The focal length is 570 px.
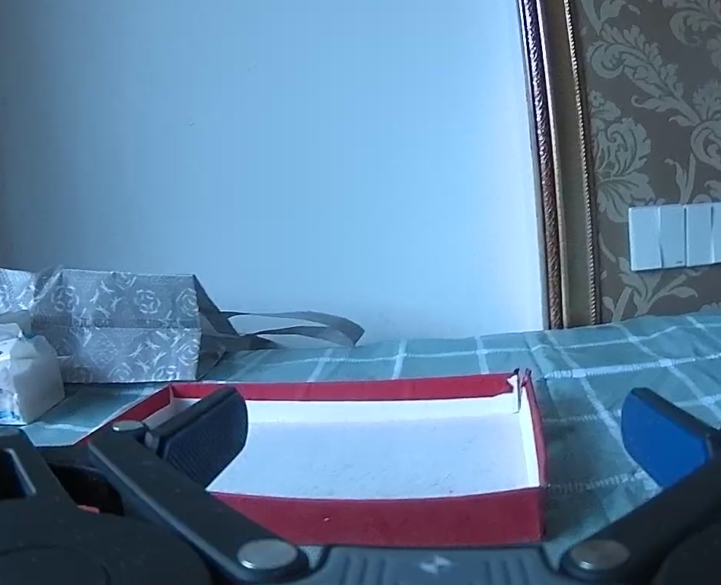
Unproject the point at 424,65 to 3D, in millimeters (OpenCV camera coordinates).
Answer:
(91, -342, 806)

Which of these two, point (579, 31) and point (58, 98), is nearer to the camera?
point (579, 31)

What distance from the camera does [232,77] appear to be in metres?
0.852

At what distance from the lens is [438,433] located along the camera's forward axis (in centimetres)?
42.4

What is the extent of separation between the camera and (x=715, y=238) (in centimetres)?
70.5

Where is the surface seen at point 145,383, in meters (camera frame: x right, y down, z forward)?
(-0.242, 0.103, 0.601)

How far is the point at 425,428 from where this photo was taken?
0.434m

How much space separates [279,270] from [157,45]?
44.3 cm

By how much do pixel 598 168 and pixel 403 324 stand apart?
1.222 ft

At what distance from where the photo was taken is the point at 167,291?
60.1 cm

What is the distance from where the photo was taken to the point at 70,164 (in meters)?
0.912

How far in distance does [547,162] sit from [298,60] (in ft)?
1.360

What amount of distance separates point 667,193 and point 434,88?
1.246ft

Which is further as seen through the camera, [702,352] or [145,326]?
[145,326]

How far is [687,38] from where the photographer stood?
673mm

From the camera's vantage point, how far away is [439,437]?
41.6 cm

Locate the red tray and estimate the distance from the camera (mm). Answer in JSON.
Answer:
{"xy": [378, 519], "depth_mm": 277}

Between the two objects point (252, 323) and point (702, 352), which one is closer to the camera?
point (702, 352)
